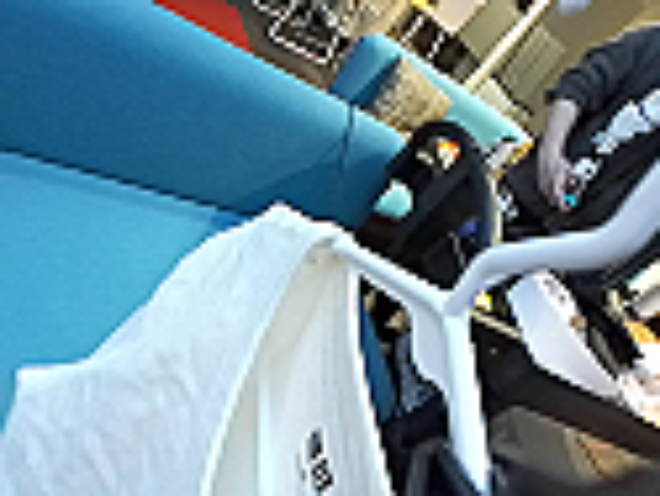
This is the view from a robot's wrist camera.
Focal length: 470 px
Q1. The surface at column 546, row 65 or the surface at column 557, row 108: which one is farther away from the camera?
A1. The surface at column 546, row 65, it's more distant.

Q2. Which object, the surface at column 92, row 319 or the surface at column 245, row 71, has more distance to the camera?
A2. The surface at column 245, row 71.

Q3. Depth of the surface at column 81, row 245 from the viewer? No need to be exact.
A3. I'd say 857 mm.

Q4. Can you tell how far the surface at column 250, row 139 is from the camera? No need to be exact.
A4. 1040 mm, roughly.

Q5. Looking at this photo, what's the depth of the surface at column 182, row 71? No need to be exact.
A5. Close to 919 mm.

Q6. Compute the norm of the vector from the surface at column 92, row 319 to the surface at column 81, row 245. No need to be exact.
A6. I'd say 155 mm.

